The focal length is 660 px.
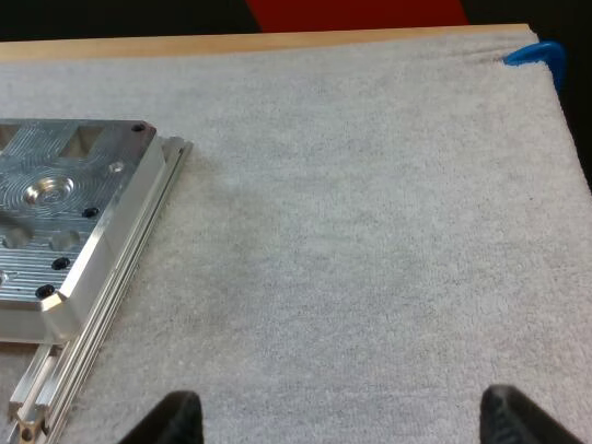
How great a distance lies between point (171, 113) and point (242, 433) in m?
0.341

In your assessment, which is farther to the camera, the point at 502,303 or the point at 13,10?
the point at 13,10

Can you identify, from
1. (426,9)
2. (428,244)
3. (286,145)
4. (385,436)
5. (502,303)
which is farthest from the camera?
(426,9)

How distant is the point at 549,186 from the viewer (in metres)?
0.495

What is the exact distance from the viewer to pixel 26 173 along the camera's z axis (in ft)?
1.537

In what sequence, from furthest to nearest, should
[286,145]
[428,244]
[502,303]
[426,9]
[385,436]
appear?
1. [426,9]
2. [286,145]
3. [428,244]
4. [502,303]
5. [385,436]

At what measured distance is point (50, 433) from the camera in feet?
1.199

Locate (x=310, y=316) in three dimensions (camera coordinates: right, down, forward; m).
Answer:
(0.009, 0.060, 0.420)

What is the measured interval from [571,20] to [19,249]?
2.815ft

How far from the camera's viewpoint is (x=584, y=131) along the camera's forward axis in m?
1.104

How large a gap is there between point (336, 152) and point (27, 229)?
0.246 meters

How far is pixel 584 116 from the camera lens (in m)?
1.084

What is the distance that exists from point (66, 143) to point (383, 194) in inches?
9.28

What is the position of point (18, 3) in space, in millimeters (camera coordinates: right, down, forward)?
(-421, -331, 1038)

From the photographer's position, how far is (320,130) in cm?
57.4

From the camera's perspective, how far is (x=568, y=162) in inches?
20.24

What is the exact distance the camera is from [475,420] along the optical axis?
357 mm

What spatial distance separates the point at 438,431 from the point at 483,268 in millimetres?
128

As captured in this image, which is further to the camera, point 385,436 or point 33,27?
point 33,27

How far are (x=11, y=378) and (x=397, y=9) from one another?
2.566 feet

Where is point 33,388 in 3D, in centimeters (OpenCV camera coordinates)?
(-14.5, 9.2, 36.9)

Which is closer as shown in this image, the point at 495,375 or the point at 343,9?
the point at 495,375

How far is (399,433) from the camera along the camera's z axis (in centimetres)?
35.4
